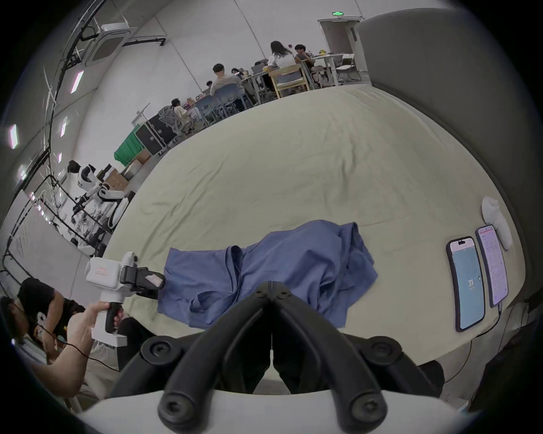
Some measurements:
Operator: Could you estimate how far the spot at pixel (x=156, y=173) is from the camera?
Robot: 106.3 cm
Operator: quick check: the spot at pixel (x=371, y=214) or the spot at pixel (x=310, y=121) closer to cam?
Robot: The spot at pixel (x=371, y=214)
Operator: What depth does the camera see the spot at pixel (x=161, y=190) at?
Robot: 74.7 cm
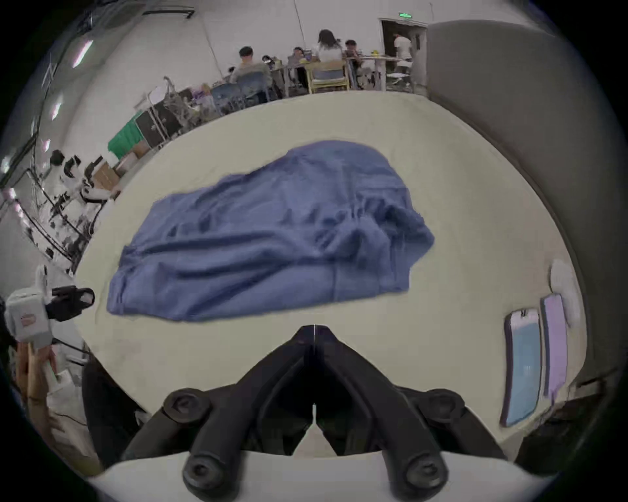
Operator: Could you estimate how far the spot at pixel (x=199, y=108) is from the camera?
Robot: 239.5 cm
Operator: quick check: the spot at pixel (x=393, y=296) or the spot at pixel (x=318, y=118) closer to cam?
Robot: The spot at pixel (x=393, y=296)
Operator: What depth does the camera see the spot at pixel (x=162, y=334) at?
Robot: 21.1 cm
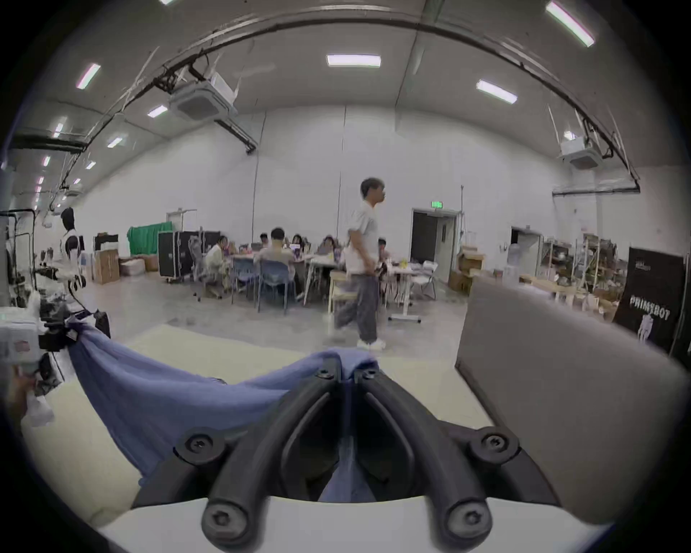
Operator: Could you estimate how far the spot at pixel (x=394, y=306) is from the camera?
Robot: 365.0 cm
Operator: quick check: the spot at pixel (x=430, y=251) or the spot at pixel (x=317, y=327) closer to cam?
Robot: The spot at pixel (x=317, y=327)
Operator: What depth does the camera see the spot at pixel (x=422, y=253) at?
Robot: 633.0 cm
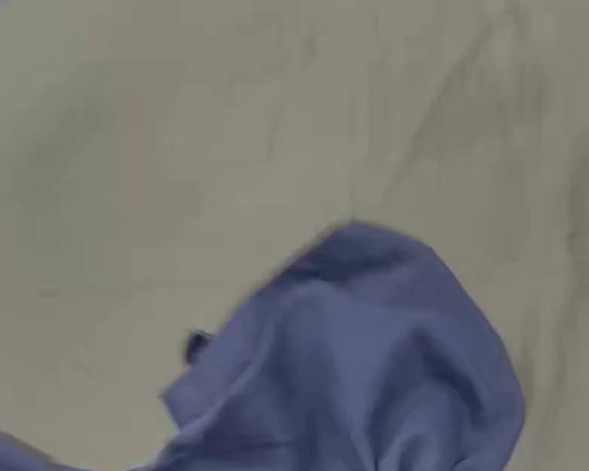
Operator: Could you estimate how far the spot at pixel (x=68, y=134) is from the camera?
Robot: 32.5 cm
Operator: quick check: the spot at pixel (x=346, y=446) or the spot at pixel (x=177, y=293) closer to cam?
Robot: The spot at pixel (x=346, y=446)
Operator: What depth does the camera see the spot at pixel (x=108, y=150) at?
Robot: 29.1 cm
